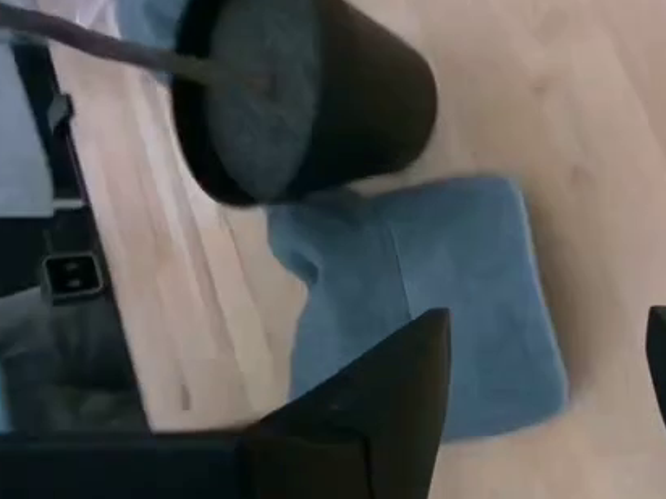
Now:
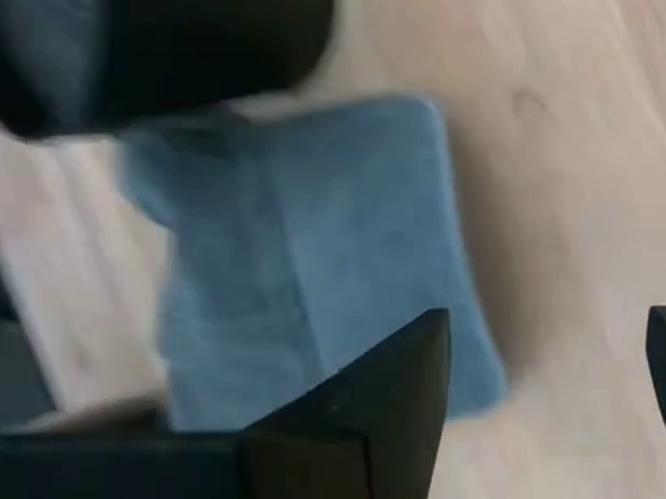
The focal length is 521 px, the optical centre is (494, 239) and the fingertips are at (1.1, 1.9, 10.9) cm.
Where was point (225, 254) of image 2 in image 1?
[356, 290]
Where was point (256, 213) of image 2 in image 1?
[380, 258]
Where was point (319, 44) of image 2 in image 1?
[423, 142]
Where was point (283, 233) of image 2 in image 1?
[400, 274]
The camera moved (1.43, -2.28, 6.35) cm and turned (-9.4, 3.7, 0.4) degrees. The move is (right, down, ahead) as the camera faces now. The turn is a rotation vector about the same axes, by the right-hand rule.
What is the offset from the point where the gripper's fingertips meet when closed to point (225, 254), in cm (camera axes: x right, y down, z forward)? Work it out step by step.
Match in image 1: (356, 290)
Lens distortion: small
Without the rotation = (356, 290) rotated by (9.4, -3.7, -0.4) degrees = (320, 206)
Shift in x = 320 - 225 = 95 px
Pixels from centre = 320 - 494 = -174 px
Depth = (focal length · move right - pixels from centre · move ahead) / shift = (521 · 1.43 - (-174) · 6.35) / 95 = (745.03 - (-1104.9)) / 95 = 1849.93 / 95 = 19.5 cm
Right of the camera = (x - centre x) · depth / focal length = (225 - 494) · 19.5 / 521 = -10.1 cm
Down from the camera = (y - centre y) · depth / focal length = (254 - 239) · 19.5 / 521 = 0.6 cm
From the fingertips = (right, down, depth) - fingertips = (-10.1, 0.6, 19.5) - (1.1, 1.9, 10.9) = (-11.2, -1.3, 8.6) cm
Between the fingers? no
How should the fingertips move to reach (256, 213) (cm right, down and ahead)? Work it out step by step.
Match in image 1: (380, 258)
Lens distortion: small
Without the rotation = (380, 258) rotated by (9.4, -3.7, -0.4) degrees = (343, 173)
Shift in x = 343 - 256 = 87 px
Pixels from centre = 343 - 494 = -151 px
Depth = (focal length · move right - pixels from centre · move ahead) / shift = (521 · 1.43 - (-151) · 6.35) / 87 = (745.03 - (-958.85)) / 87 = 1703.88 / 87 = 19.6 cm
Right of the camera = (x - centre x) · depth / focal length = (256 - 494) · 19.6 / 521 = -9.0 cm
Down from the camera = (y - centre y) · depth / focal length = (213 - 239) · 19.6 / 521 = -1.0 cm
From the fingertips = (right, down, depth) - fingertips = (-9.0, -1.0, 19.6) - (1.1, 1.9, 10.9) = (-10.1, -2.9, 8.7) cm
Between the fingers? no
